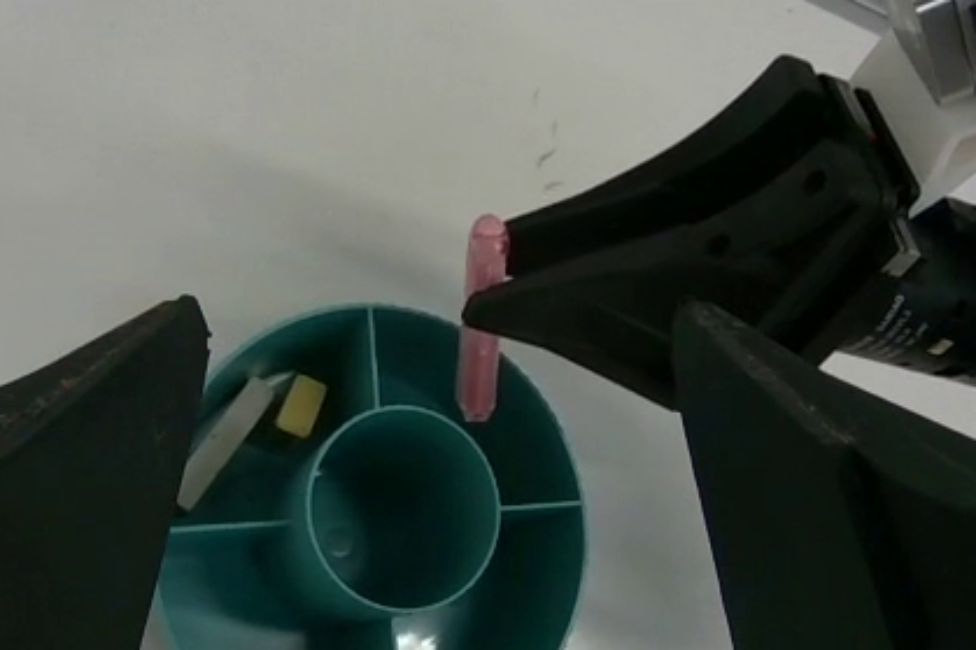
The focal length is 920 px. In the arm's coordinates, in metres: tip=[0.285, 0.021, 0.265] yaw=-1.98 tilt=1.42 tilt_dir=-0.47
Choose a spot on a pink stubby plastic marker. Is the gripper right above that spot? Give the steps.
Pink stubby plastic marker: pixel (492, 236)
Spot straight below the gripper: (243, 547)
Error right in the picture ≈ 0.053 m
Error up in the picture ≈ 0.081 m
Picture right, in the arm's axes = (cos(yaw), sin(yaw)) = (cos(-1.98), sin(-1.98)) = (-0.398, -0.917)
Picture up, in the arm's axes = (-sin(yaw), cos(yaw)) = (0.917, -0.398)
Move = error right × picture right + error up × picture up = 0.053 × (-0.398, -0.917) + 0.081 × (0.917, -0.398) = (0.053, -0.081) m
New position = tip + move = (0.285, 0.021) + (0.053, -0.081) = (0.338, -0.060) m
Distance to move = √(0.053² + (-0.081)²) = 0.097 m
Lined up (within 0.02 m)? 0.097 ≥ 0.02, so no
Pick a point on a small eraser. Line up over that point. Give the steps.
Small eraser: pixel (306, 399)
Spot straight below the gripper: (243, 547)
Error right in the picture ≈ 0.017 m
Error up in the picture ≈ 0.055 m
Picture right, in the arm's axes = (cos(yaw), sin(yaw)) = (cos(-1.98), sin(-1.98)) = (-0.398, -0.917)
Picture up, in the arm's axes = (-sin(yaw), cos(yaw)) = (0.917, -0.398)
Move = error right × picture right + error up × picture up = 0.017 × (-0.398, -0.917) + 0.055 × (0.917, -0.398) = (0.044, -0.037) m
New position = tip + move = (0.285, 0.021) + (0.044, -0.037) = (0.329, -0.016) m
Distance to move = √(0.044² + (-0.037)²) = 0.057 m
Lined up to begin with (within 0.02 m)? 0.057 ≥ 0.02, so no
